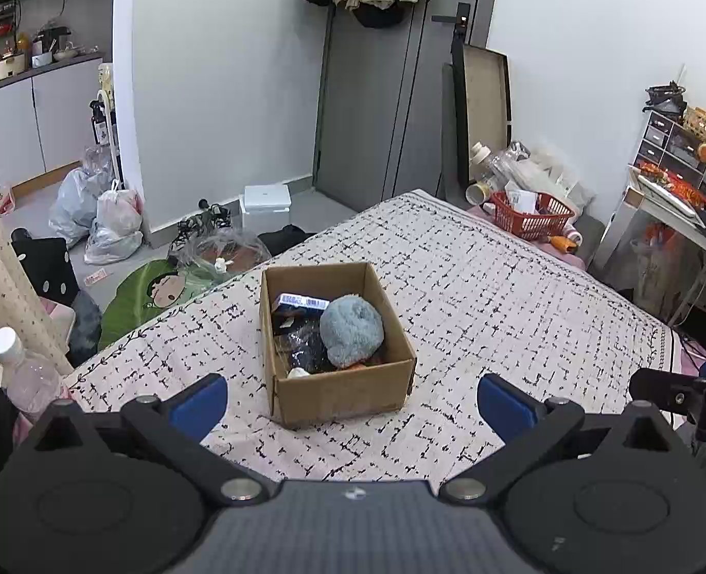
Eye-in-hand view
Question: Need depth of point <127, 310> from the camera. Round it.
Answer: About 113 centimetres.

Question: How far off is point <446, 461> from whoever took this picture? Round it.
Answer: 40 centimetres or so.

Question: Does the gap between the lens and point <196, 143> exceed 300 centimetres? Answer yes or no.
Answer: No.

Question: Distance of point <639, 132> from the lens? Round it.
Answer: 87 centimetres or so.

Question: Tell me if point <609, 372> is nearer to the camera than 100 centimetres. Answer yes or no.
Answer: Yes.

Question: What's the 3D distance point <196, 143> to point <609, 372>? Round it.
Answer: The distance is about 152 centimetres.

